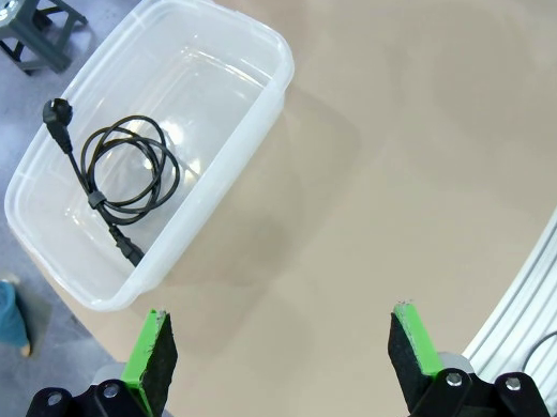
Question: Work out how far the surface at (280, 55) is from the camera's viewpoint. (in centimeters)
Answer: 35.9 cm

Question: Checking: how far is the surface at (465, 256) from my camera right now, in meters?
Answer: 0.413 m

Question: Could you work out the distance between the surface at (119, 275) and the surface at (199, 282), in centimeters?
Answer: 10.2 cm

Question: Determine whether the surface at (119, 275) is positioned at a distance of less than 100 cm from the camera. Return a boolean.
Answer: true

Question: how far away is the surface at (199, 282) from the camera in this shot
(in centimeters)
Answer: 44.7 cm

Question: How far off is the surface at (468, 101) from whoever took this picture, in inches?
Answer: 17.5 in

